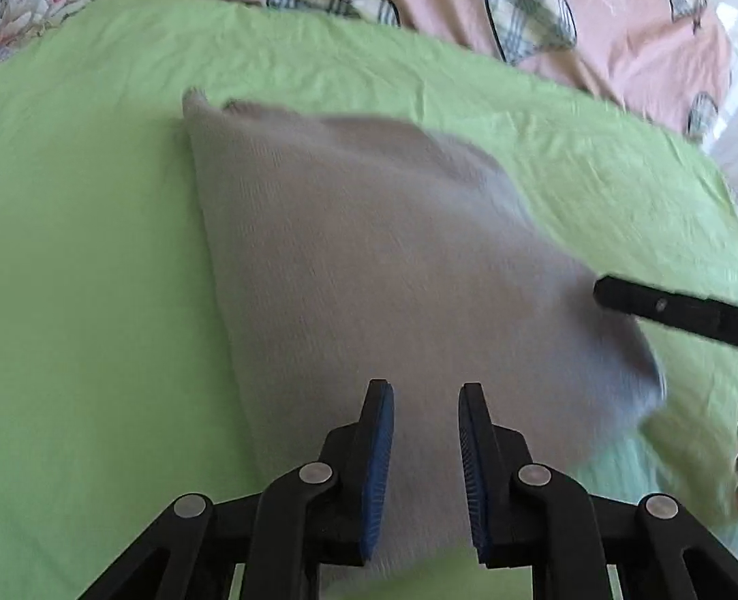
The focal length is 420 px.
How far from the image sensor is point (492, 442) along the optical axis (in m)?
0.09

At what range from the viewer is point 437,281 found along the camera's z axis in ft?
0.63

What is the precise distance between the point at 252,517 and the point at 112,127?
316 mm

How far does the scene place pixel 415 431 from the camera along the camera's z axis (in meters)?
0.15

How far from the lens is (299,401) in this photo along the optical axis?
5.98 inches

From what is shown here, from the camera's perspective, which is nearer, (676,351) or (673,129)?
(676,351)

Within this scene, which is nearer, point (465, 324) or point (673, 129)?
point (465, 324)

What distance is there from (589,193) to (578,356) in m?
0.33

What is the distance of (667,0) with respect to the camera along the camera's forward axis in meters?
0.52

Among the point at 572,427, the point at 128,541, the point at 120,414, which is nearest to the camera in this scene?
the point at 128,541

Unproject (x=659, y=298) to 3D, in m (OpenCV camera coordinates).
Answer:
(0.143, 0.001, 0.171)

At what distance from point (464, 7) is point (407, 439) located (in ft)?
2.00

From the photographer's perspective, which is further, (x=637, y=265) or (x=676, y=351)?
(x=637, y=265)

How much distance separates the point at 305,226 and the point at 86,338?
0.12 m

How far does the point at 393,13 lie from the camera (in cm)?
50.5

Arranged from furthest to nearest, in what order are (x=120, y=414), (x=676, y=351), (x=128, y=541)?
(x=676, y=351) > (x=120, y=414) > (x=128, y=541)

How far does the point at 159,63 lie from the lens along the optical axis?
1.073 feet

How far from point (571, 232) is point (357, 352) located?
0.32 meters

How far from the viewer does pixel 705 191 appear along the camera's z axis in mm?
645

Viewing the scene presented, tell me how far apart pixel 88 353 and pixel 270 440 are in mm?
97

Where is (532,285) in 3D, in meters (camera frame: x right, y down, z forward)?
(0.087, -0.008, 0.212)

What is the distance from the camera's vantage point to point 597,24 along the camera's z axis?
0.54 metres

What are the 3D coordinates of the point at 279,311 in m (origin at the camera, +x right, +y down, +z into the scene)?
(-0.037, 0.005, 0.169)
